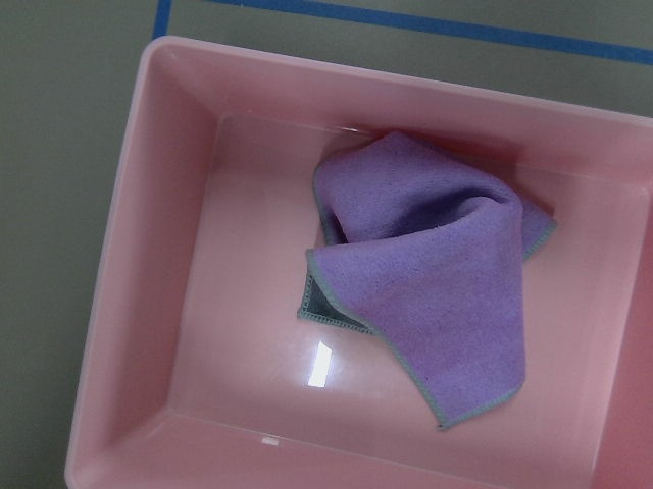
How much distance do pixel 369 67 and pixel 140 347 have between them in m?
0.241

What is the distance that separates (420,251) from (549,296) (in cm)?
12.5

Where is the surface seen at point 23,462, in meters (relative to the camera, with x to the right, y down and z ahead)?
(-0.228, 0.165, 0.352)

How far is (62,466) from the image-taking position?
0.349m

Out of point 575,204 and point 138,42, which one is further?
point 138,42

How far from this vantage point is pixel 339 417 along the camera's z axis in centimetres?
33.1

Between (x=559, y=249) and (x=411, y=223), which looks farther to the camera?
(x=559, y=249)

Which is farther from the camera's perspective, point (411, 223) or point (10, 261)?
point (10, 261)

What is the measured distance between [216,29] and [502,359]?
301 mm

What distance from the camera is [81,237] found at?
34.8 centimetres

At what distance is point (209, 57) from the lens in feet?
0.805

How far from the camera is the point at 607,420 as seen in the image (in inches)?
12.47

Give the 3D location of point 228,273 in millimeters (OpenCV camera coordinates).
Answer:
(-71, 22, 337)

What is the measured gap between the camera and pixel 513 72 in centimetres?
32.4

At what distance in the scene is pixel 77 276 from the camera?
0.348 metres

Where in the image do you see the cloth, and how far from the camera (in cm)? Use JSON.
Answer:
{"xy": [429, 295], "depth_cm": 27.4}

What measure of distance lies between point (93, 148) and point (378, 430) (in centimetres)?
29.0

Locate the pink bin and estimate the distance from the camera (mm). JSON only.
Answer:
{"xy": [154, 255], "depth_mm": 286}

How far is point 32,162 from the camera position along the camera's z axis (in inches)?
13.82
